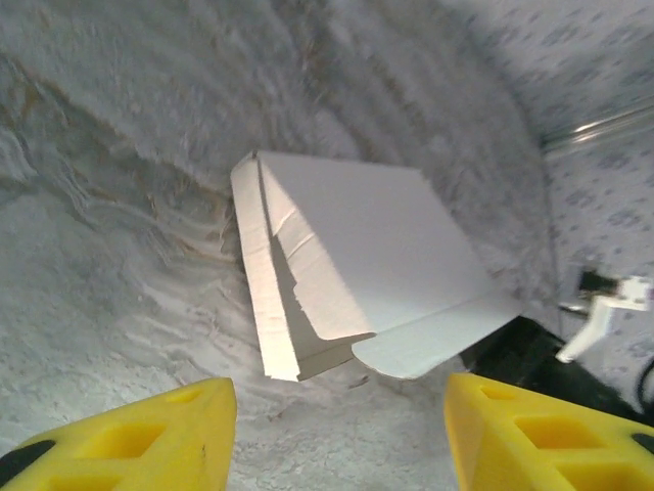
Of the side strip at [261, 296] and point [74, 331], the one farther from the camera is the side strip at [261, 296].
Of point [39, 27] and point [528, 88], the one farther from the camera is point [528, 88].
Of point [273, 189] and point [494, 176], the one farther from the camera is point [494, 176].
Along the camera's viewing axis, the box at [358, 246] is nine inches out.
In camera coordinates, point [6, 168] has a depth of seven inches.
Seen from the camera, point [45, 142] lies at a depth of eight inches.
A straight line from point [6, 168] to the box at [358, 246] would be seven inches long.
